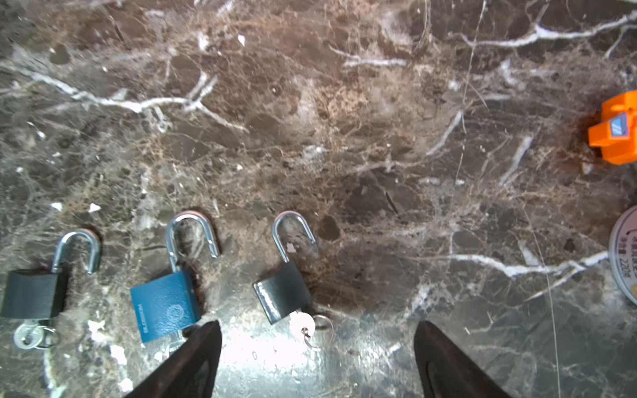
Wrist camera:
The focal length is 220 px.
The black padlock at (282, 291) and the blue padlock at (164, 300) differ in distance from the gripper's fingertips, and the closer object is the black padlock.
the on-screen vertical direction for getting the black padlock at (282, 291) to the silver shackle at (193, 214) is up
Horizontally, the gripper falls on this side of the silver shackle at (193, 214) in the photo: right
